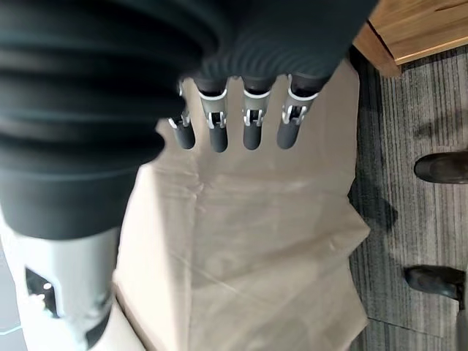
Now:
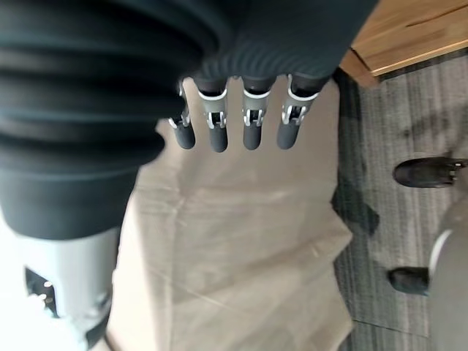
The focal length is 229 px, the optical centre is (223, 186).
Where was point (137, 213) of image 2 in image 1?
[159, 197]
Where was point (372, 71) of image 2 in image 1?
[396, 59]
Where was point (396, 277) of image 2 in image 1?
[413, 275]
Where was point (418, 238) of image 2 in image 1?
[438, 235]
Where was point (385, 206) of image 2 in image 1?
[403, 202]
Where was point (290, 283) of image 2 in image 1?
[306, 275]
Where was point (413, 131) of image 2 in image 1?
[436, 124]
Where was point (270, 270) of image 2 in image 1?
[286, 260]
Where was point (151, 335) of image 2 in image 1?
[169, 318]
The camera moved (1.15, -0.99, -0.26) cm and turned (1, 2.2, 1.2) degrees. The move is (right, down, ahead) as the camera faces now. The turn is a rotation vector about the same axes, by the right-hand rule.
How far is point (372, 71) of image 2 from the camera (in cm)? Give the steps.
In image 1: (396, 59)
Lens distortion: small
With the camera's turn undone = (396, 59) rotated by (-1, -2.2, -1.2) degrees = (379, 64)
Disparity in x = 379 − 372 = 7 px, too small to triangulate
Estimated depth ≈ 43.0 cm
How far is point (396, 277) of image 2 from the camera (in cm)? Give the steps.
In image 1: (413, 275)
Lens distortion: small
With the camera's turn undone = (413, 275) rotated by (-1, -2.2, -1.2) degrees = (402, 273)
Disparity in x = 402 − 396 = 6 px, too small to triangulate
Estimated depth ≈ 52.3 cm
